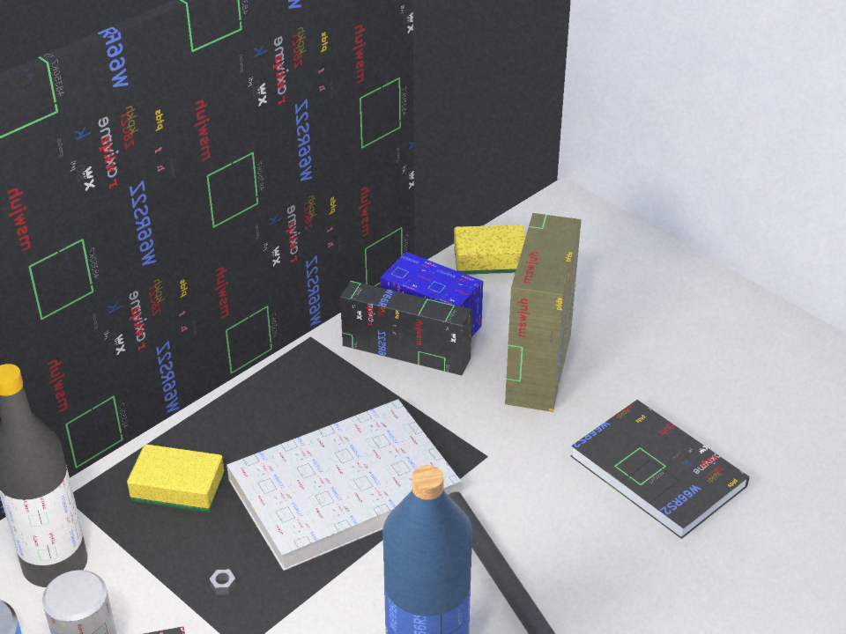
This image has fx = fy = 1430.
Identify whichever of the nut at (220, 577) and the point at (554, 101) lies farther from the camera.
The point at (554, 101)
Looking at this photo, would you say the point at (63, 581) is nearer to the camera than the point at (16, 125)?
Yes
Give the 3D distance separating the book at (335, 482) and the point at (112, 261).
Roughly 0.63 meters
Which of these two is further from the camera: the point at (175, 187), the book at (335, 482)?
The point at (175, 187)
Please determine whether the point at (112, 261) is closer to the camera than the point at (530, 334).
No
